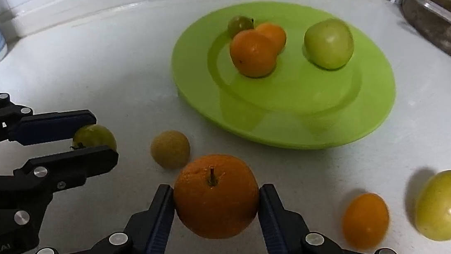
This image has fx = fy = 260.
Is the small tan fruit seen at 170,149 too wide for a parallel gripper with a 70 mm stroke?
(a) No (b) Yes
-> (a)
Is the large orange seen at 217,195 too wide to fit between gripper fingers opened all the way to 60 mm?
(a) No (b) Yes
-> (a)
To reach where the small green tomato seen at 97,136 sits, must the green apple move closer to the camera or farther from the camera?
(a) closer (b) farther
-> (a)
Please say which way the small green tomato seen at 97,136 must be moved horizontally for it to be centred in this photo.
(a) right (b) left
-> (a)
How must the small tan fruit seen at 170,149 translate in the camera frame (left/right, up/down, forward/back) to arrive where the large orange seen at 217,195 is?
(a) 31 mm left, 12 mm down, 68 mm back (b) 31 mm right, 12 mm down, 68 mm back
-> (b)
Consider the large orange seen at 217,195. Is the green apple to its right or its left in the image?
(a) right (b) left
-> (a)
